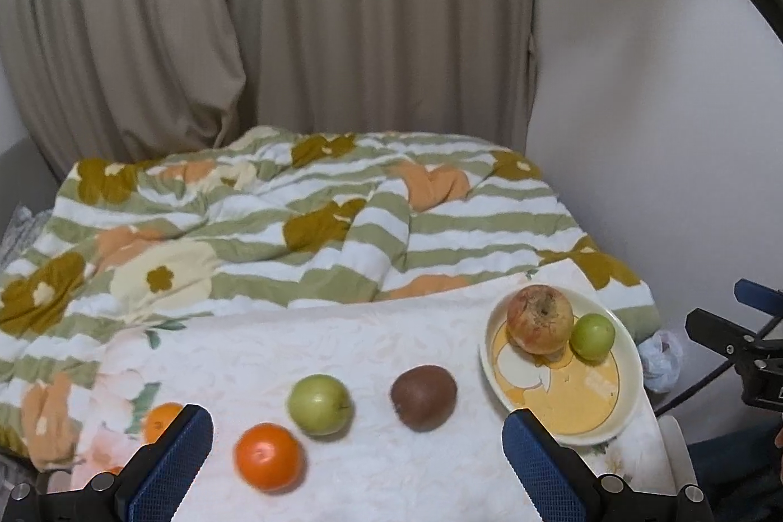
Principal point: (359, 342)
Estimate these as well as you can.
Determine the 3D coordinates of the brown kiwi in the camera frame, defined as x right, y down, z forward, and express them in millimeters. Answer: (53, 74, 284)
